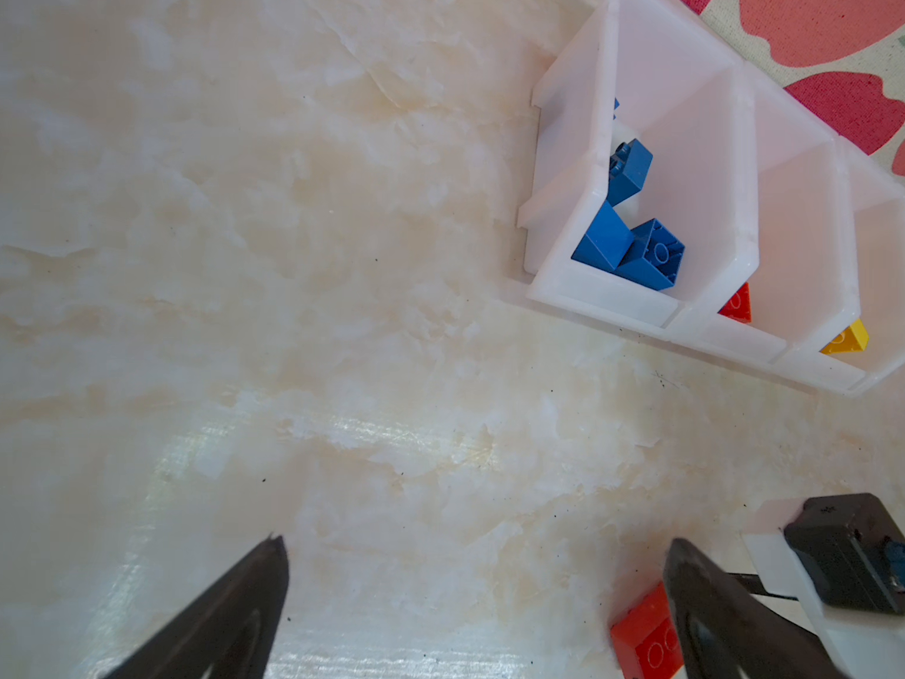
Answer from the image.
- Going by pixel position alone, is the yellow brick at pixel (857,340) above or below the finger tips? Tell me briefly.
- In the photo, the yellow brick at pixel (857,340) is above the finger tips.
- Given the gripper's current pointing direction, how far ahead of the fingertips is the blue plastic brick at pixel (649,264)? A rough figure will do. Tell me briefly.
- 18 centimeters.
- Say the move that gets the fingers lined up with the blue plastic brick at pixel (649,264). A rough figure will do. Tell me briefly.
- 12 centimeters right and 1 centimeter up, roughly.
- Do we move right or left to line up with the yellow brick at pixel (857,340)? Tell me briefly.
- Right!
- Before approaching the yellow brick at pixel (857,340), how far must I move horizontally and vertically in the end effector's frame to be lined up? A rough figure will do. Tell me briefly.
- Go 34 centimeters right and 8 centimeters down.
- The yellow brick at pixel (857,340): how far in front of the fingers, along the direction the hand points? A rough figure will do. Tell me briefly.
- About 24 centimeters, forward only.
